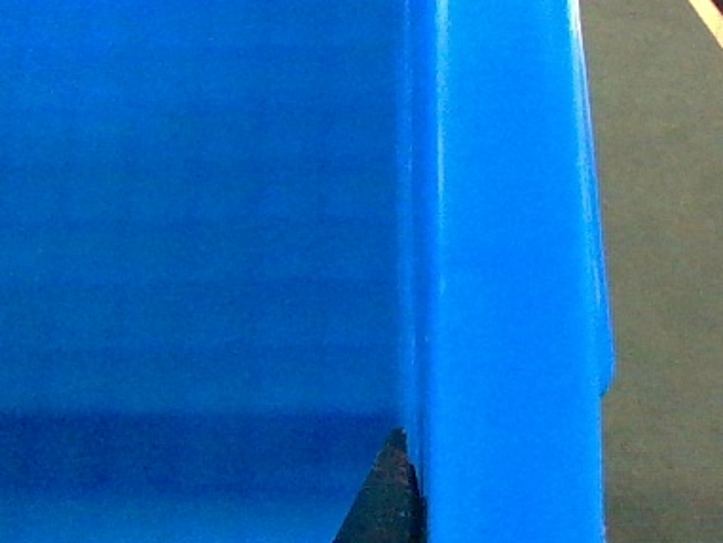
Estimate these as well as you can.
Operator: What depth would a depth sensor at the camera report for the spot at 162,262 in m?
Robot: 0.243
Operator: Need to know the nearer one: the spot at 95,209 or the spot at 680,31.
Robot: spot at 95,209
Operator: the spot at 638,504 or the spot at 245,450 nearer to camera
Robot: spot at 245,450
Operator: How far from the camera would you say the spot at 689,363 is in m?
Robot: 0.443
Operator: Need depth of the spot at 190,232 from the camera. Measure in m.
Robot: 0.244
